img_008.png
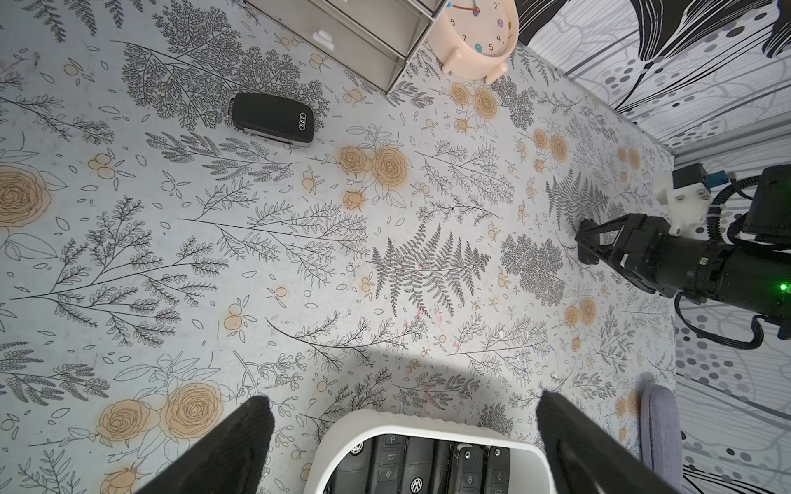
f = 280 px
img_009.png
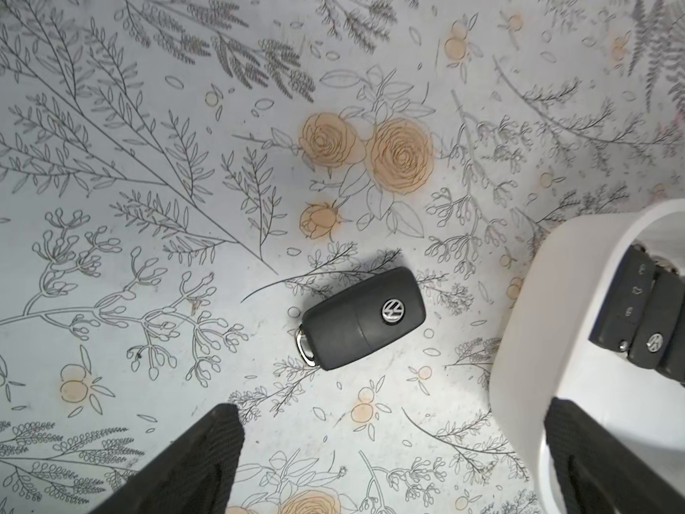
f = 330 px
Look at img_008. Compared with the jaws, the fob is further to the left in the image.
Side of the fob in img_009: right.
